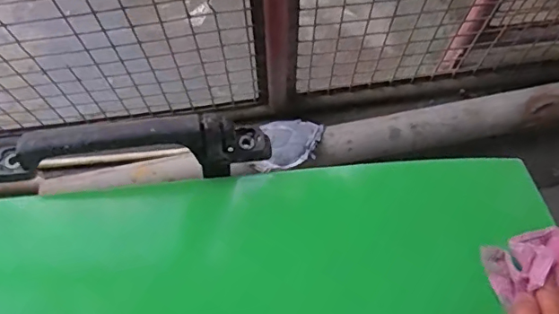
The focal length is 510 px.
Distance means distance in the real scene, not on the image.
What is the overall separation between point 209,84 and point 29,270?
1.928ft

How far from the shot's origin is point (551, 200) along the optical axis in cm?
115.7

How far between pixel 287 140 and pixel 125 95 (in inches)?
14.37

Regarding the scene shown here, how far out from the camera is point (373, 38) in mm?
1030

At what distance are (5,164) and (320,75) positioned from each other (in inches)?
29.75

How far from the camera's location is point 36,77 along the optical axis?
102.2 cm

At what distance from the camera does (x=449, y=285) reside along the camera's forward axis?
22.85 inches

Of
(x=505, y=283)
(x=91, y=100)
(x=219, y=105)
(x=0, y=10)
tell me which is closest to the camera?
(x=505, y=283)

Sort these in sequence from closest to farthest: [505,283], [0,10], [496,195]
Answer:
[505,283] → [496,195] → [0,10]

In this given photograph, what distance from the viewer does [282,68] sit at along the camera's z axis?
1069mm

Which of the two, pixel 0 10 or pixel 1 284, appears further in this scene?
pixel 1 284

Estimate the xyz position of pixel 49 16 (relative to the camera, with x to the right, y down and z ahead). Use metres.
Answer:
(-0.386, -0.236, 0.852)

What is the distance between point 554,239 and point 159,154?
0.89 metres

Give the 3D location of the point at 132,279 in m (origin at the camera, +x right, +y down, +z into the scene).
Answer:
(-0.367, 0.306, 1.263)

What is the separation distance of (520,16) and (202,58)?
64.4cm

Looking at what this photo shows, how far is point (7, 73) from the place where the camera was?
0.97 m

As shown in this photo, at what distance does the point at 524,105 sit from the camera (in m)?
1.11

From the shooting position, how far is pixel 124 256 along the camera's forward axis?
1.23 metres

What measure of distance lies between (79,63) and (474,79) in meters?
0.89

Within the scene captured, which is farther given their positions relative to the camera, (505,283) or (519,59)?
(519,59)

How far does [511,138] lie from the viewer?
1.11 metres

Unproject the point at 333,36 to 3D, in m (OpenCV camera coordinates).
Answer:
(0.104, -0.234, 1.004)

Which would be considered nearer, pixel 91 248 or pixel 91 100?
pixel 91 100
